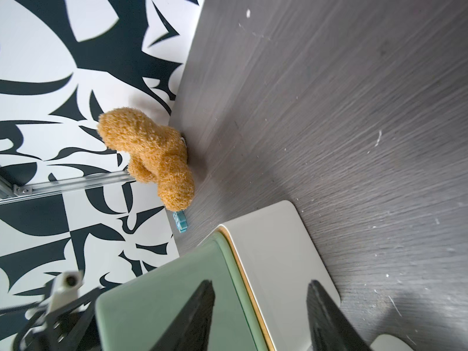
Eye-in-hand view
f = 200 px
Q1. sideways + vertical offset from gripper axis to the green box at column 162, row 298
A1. 7.7 cm left, 5.5 cm down

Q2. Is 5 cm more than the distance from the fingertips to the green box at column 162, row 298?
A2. No

